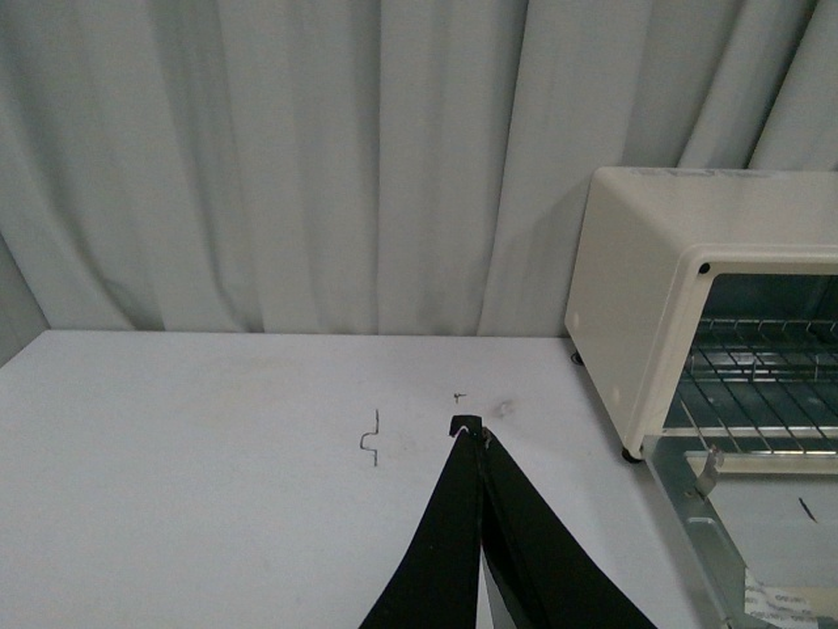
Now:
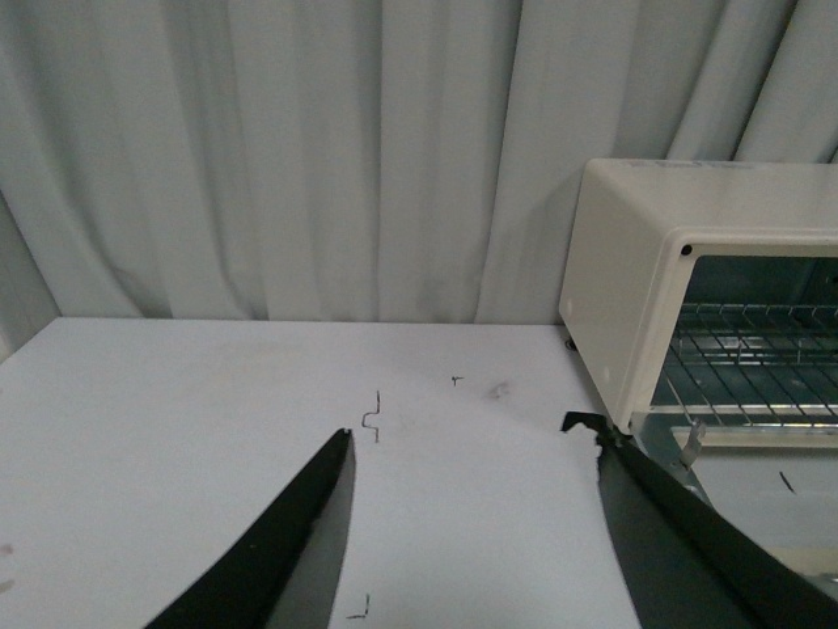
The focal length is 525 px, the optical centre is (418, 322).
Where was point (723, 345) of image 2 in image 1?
[736, 361]
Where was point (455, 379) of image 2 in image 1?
[457, 396]
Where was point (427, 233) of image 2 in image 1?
[428, 244]
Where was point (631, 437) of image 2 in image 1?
[643, 461]
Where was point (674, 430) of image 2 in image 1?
[689, 455]
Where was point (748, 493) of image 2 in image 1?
[767, 521]
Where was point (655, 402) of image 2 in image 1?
[668, 425]
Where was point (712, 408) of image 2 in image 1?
[728, 430]
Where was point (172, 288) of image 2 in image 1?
[163, 301]
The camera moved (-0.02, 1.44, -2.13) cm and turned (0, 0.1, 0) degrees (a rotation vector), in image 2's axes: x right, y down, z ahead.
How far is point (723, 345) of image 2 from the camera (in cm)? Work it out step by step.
In image 1: (736, 361)
Lens distortion: small
Corrected for the turn = (736, 361) rotated by (0, -0.1, 0) degrees = (735, 361)
Parallax in y = 361 - 345 = 16 px
Pixels from centre = 361 - 322 = 39 px
Depth = (focal length * move down - pixels from centre * move ahead) / parallax = (525 * 1.44 - 39 * (-2.13)) / 16 = (756 - (-83.07)) / 16 = 839.07 / 16 = 52.4 cm
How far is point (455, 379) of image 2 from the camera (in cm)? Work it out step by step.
In image 1: (457, 396)
Lens distortion: small
Corrected for the turn = (457, 396) rotated by (0, -0.1, 0) degrees = (456, 396)
Parallax in y = 396 - 379 = 17 px
Pixels from centre = 396 - 322 = 74 px
Depth = (focal length * move down - pixels from centre * move ahead) / parallax = (525 * 1.44 - 74 * (-2.13)) / 17 = (756 - (-157.62)) / 17 = 913.62 / 17 = 53.7 cm
